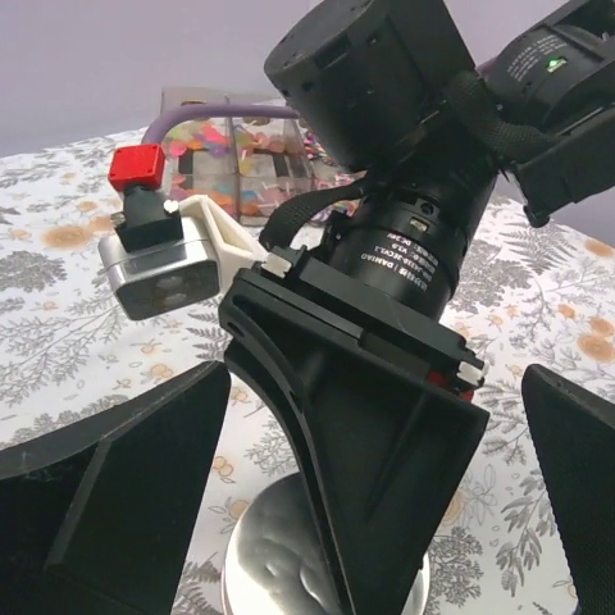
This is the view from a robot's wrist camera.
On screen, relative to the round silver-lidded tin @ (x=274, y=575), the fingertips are higher.
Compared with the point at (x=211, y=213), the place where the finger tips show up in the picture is lower.
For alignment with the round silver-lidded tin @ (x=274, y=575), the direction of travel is left.
